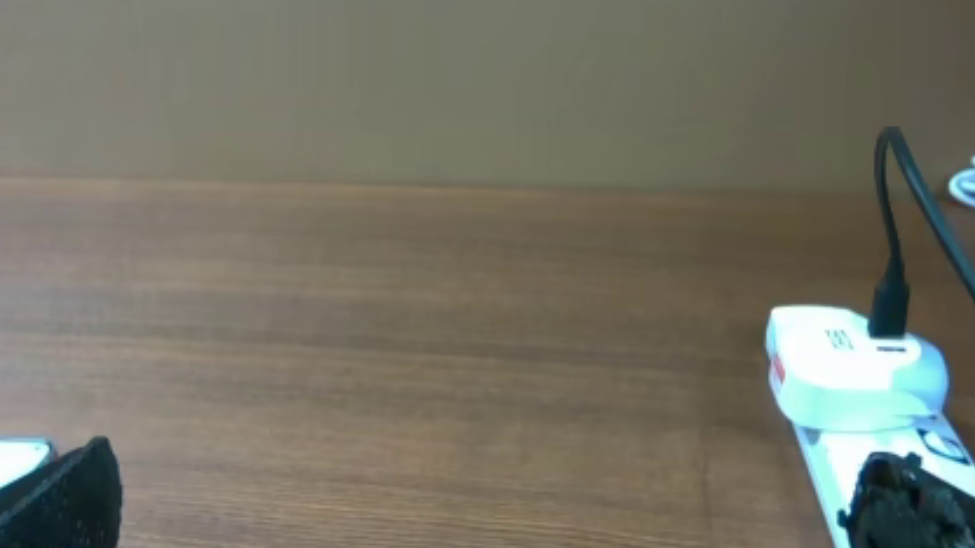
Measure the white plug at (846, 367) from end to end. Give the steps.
Actual size ≈ 7.3 cm
Edge pixels: (772, 367), (945, 367)
Size in the image = 945 − 772 = 173 px
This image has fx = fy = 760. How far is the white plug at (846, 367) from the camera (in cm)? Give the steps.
Distance = focal length × actual size / size in the image = 760 × 7.3 / 173 = 32.1 cm
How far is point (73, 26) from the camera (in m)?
0.621
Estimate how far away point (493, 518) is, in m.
0.325
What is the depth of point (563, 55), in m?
0.600
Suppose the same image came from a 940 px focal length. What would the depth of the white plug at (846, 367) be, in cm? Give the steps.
Distance = focal length × actual size / size in the image = 940 × 7.3 / 173 = 39.7 cm
